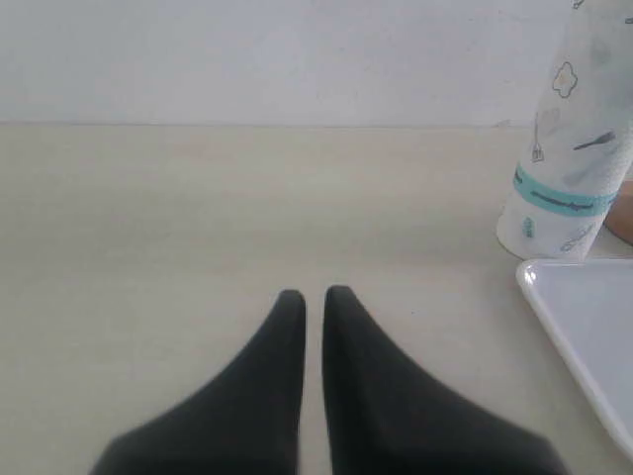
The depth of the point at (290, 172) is 569 millimeters.
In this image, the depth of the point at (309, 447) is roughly 287 millimeters.
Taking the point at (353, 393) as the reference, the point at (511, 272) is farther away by 354 millimeters.
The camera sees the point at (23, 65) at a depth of 605 millimeters.
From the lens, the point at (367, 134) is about 672 millimeters away.
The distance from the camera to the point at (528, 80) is 670 millimeters.
